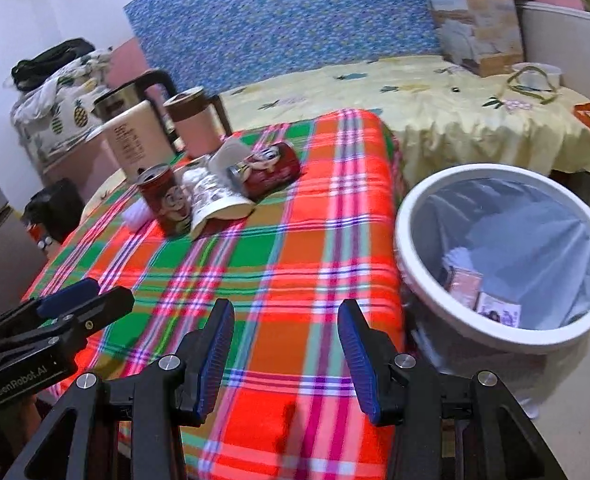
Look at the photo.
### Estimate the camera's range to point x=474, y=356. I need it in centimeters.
18.4 cm.

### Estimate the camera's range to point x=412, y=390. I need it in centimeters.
6.6 cm.

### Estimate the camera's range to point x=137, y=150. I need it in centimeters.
52.8 cm.

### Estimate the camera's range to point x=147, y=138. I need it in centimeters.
53.2 cm.

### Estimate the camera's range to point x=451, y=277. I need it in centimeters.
28.8 cm.

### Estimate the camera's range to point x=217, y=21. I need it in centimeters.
118.1 cm.

